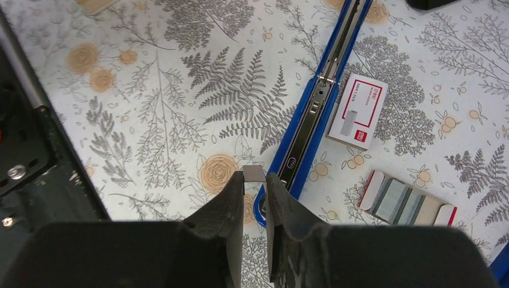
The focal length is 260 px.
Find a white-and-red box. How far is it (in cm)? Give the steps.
Pixel: (361, 103)
Opposite edges: (346, 144), (370, 78)
Span in the image = sqrt((370 - 346)^2 + (144 - 78)^2) = 70 px
True span: about 6.9 cm
Distance = focal length * true span / span in the image = 260 * 6.9 / 70 = 25.6 cm
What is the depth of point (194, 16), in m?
0.297
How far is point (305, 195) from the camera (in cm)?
24.4
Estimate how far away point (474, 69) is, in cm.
25.6
